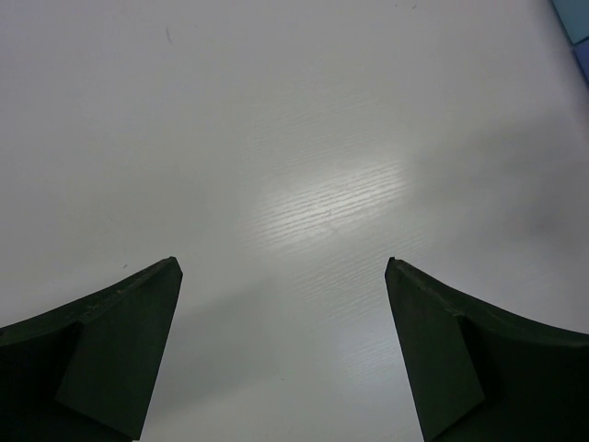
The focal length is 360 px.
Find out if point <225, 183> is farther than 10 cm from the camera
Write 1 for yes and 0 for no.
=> 1
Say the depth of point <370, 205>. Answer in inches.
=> 13.6 in
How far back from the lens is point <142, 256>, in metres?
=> 0.302 m
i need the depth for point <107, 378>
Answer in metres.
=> 0.093 m
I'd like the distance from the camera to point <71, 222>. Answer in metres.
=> 0.294 m
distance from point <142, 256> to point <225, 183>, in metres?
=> 0.093 m
